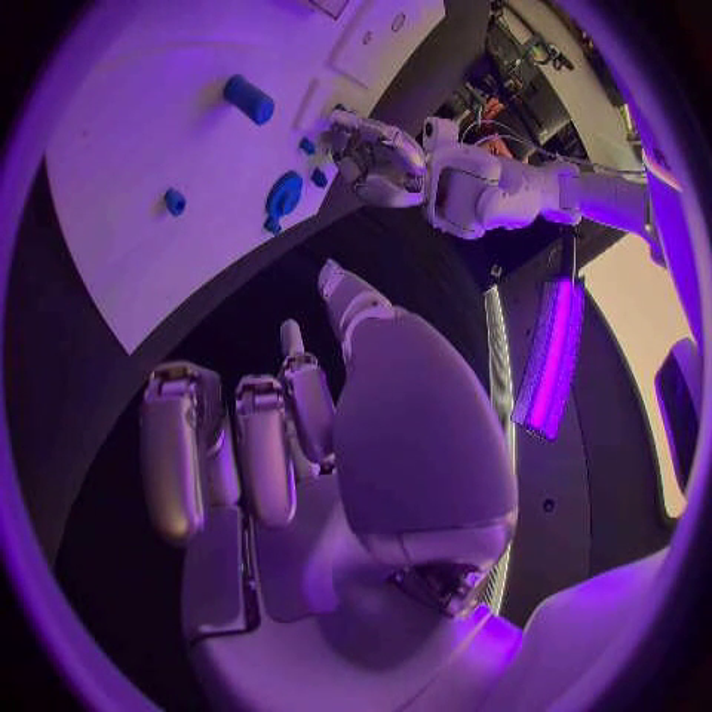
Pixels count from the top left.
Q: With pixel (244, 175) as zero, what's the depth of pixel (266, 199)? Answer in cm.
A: 6 cm.
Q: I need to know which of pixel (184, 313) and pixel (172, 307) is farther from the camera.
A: Pixel (184, 313).
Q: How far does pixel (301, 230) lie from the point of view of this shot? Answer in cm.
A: 40 cm.
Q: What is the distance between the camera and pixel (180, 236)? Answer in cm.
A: 13 cm.
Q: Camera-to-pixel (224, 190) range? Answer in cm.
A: 14 cm.
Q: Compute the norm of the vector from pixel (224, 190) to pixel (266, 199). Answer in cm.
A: 8 cm.
